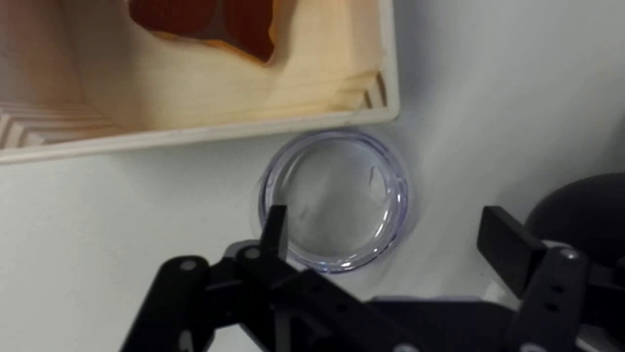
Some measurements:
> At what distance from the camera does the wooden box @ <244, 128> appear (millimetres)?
That's 118 millimetres.
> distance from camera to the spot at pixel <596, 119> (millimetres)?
Close to 202 millimetres.
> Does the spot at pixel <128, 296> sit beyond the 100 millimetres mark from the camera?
Yes
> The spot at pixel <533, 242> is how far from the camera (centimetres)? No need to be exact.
13 centimetres or so.
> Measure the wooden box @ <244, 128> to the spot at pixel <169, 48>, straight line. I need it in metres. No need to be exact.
0.08 metres or so.
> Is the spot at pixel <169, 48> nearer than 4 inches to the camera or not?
No
